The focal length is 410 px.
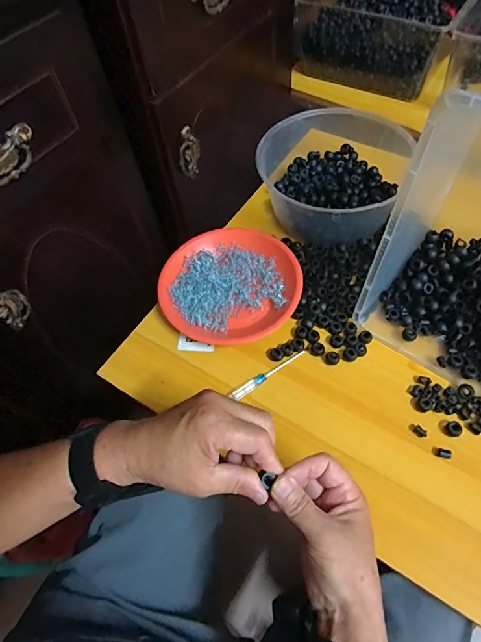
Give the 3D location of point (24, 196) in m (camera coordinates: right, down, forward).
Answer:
(-0.261, -0.151, 0.502)

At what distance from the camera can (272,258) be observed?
23.43 inches

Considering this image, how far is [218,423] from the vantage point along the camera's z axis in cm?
32.6

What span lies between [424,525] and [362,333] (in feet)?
0.731

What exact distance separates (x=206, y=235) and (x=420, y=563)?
0.484m

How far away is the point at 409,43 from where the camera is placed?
2.467ft

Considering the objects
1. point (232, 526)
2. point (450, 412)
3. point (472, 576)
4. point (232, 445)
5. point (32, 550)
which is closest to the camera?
point (232, 445)

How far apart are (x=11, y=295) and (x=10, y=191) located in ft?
0.474

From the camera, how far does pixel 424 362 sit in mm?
504

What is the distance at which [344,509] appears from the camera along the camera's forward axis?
0.355m

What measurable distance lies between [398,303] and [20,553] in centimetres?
70.6

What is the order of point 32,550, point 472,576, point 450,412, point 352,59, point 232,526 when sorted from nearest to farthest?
1. point 472,576
2. point 450,412
3. point 32,550
4. point 352,59
5. point 232,526

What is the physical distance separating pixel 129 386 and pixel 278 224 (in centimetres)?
33.3

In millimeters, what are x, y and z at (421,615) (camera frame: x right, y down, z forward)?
(176, 284, 398)

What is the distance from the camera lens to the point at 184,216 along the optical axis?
71.0cm

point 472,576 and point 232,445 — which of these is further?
point 472,576

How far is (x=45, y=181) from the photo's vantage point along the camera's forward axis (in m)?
0.512

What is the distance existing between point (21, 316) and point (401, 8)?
0.874 m

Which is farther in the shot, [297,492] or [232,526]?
[232,526]

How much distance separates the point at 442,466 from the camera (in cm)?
44.4

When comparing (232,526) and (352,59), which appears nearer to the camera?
(352,59)

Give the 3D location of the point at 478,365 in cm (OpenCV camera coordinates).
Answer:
(28.5, 5.3, 48.2)

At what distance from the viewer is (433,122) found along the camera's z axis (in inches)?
13.20
